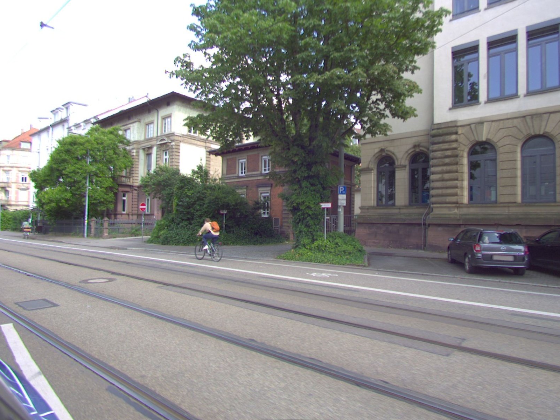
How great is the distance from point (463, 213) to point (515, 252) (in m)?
6.73

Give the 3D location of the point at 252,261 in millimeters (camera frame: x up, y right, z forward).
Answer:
(-2138, -1153, 15046)

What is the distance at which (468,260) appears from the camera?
11304mm

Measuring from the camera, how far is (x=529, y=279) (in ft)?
33.3

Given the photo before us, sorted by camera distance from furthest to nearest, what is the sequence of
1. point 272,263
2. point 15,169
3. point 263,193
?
point 15,169
point 263,193
point 272,263

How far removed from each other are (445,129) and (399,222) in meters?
5.32

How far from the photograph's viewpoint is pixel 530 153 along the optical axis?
15316mm

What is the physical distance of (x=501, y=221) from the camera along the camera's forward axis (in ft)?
50.7

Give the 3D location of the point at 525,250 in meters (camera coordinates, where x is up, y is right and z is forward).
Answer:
(-1.19, 7.40, 10.19)

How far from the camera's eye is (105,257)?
14.8 meters

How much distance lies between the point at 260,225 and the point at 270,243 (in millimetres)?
1334

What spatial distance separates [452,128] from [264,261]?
11413mm

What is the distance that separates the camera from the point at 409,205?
19594 millimetres

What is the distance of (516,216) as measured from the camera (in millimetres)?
15169

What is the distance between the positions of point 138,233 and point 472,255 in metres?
27.1

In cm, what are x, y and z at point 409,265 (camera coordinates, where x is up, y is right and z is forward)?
(-213, 517, 1366)

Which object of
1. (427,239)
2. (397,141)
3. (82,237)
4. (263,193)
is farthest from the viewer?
(82,237)

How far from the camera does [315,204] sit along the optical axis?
1515 cm

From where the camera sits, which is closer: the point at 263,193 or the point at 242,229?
the point at 242,229

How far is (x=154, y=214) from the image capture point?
34.7 m

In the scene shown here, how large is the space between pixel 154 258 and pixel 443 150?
14.6m

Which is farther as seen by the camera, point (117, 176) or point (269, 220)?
point (117, 176)

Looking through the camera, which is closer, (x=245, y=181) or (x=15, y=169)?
(x=245, y=181)
